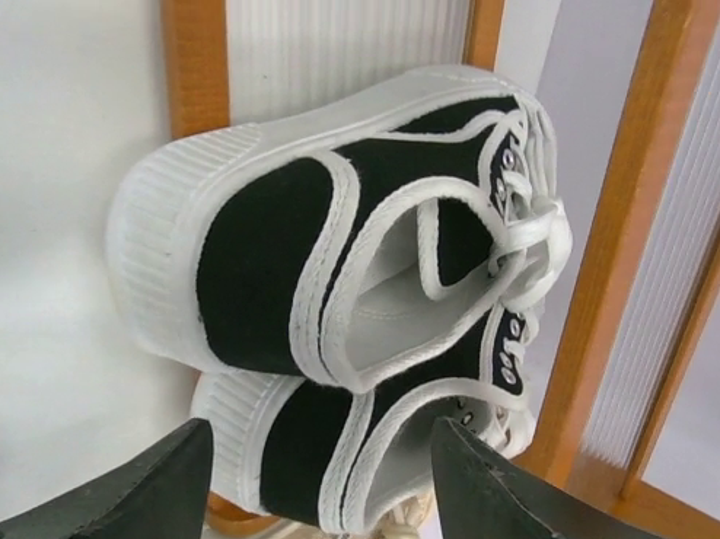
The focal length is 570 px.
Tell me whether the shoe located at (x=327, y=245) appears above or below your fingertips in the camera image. above
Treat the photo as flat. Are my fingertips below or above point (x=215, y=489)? above
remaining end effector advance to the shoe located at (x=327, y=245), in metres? 0.042 m
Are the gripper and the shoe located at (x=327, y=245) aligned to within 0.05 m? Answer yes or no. yes
